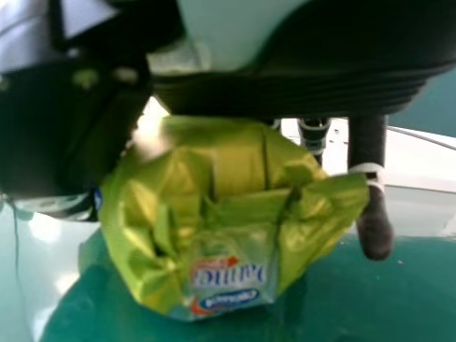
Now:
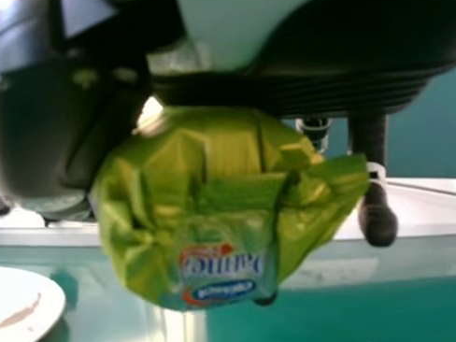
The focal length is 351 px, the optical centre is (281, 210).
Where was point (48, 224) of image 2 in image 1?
hidden
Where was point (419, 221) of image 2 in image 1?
[414, 172]
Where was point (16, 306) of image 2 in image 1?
out of view
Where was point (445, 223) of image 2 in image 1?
[439, 178]
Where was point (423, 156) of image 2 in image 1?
[424, 109]
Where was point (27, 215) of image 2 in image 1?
hidden
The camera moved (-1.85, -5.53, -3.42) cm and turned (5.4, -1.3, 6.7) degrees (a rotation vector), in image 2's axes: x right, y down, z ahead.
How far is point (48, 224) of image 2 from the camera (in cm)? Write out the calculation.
In image 1: hidden, so can't triangulate
Estimated depth ~ 49.6 cm
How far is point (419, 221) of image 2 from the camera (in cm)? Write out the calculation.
In image 1: (414, 172)
Lens distortion: too large to triangulate
Estimated depth ~ 57.4 cm
